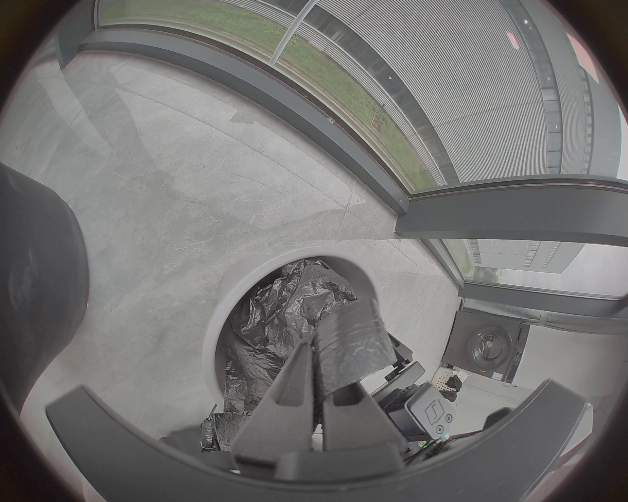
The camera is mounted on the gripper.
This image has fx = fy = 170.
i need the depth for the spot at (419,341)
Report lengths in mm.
868 mm
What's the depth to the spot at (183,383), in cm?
26.7 cm
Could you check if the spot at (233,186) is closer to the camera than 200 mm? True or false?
false
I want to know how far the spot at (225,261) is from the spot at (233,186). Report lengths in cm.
15.6 cm
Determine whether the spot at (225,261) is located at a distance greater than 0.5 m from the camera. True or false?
false
